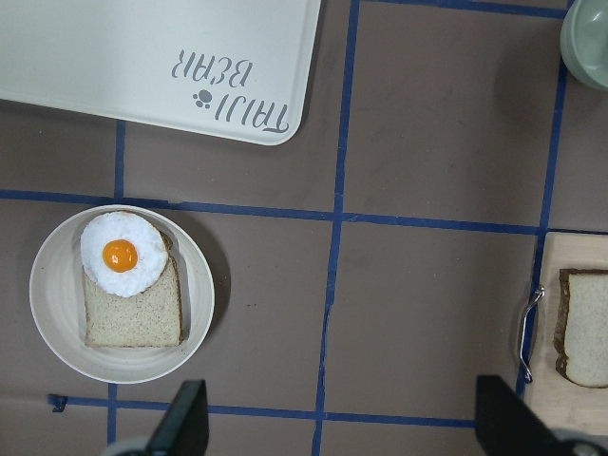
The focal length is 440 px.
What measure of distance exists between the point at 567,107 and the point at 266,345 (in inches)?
17.22

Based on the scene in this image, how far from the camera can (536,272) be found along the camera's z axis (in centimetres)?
51.4

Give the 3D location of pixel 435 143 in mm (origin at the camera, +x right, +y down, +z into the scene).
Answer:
(141, -91, 493)

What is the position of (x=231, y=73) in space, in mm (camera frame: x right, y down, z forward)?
(-85, -165, 478)

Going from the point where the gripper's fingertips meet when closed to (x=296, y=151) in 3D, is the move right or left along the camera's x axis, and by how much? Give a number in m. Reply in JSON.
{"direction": "left", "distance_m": 0.025}

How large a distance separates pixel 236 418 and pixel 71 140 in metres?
0.371

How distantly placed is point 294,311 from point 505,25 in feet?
1.302

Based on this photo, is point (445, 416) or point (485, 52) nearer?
point (485, 52)

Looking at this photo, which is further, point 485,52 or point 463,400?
point 463,400

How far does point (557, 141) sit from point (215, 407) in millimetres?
502

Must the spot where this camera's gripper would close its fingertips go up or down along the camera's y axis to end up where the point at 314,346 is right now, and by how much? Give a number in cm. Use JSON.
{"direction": "down", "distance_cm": 8.3}

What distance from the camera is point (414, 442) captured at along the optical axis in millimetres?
533

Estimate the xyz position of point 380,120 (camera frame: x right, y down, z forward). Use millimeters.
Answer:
(79, -117, 489)

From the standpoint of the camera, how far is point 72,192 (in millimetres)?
491

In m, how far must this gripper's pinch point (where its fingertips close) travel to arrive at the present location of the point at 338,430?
0.415

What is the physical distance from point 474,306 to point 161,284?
1.183 feet

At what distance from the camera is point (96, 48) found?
47.1cm

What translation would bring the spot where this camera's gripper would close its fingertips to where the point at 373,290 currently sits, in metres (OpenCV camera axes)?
(0.064, 0.016, 0.351)

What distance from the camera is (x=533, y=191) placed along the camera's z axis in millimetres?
502

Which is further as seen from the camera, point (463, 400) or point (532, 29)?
point (463, 400)

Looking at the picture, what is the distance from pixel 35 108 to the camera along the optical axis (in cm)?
47.8

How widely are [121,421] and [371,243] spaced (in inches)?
14.38

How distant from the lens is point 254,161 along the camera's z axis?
0.491m

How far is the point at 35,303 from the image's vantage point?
47.7 cm

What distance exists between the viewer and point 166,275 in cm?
48.5
